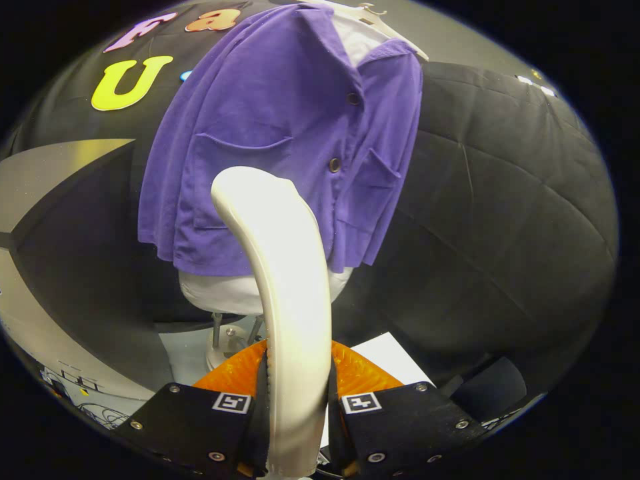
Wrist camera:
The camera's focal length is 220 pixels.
<question>The point at (x=471, y=306) to the point at (x=189, y=151), how far in inches?</question>
<answer>The distance is about 33.0 inches.</answer>
<question>Is the point at (x=471, y=306) more remote from the camera than the white mannequin torso @ (x=211, y=290)? Answer yes or no.</question>
<answer>yes</answer>
<question>How do the point at (x=366, y=328) and the point at (x=348, y=125) compare, which is closer to the camera?</question>
<answer>That would be the point at (x=348, y=125).</answer>
<question>How distant is the point at (x=214, y=387) from the point at (x=348, y=125) in inches?</question>
<answer>About 13.3 inches.</answer>
<question>What's the as-the-crow-flies distance from the white mannequin torso @ (x=211, y=290) to the point at (x=366, y=328) in inches?</question>
<answer>It comes to 30.7 inches.</answer>
<question>What's the length of the vector from the point at (x=308, y=198) to the point at (x=457, y=316) in inches?</question>
<answer>About 26.7 inches.</answer>
<question>What's the distance from my viewpoint to the point at (x=214, y=387) in inches?</question>
<answer>2.6 inches from the camera.</answer>
